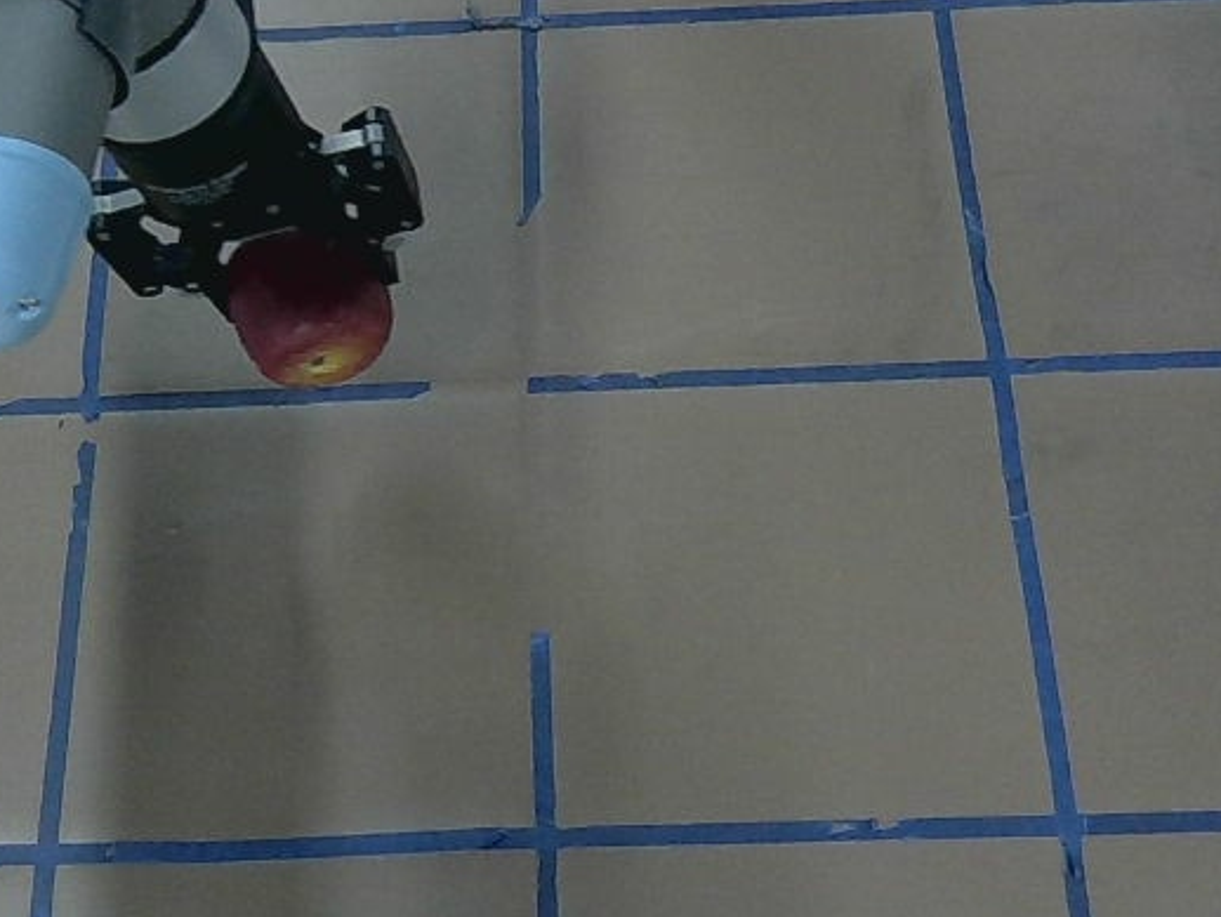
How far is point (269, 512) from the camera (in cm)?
86.4
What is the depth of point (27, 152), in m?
0.49
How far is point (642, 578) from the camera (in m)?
0.83
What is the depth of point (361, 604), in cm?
83.8
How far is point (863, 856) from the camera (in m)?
0.77
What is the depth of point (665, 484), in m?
0.86
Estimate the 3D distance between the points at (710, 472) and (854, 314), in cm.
12.2
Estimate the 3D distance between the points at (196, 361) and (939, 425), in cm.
40.2
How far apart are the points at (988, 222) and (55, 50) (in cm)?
57.6
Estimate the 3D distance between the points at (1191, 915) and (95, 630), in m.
0.55
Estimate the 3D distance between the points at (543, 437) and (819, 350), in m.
0.16
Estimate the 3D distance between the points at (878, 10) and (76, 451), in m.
0.53
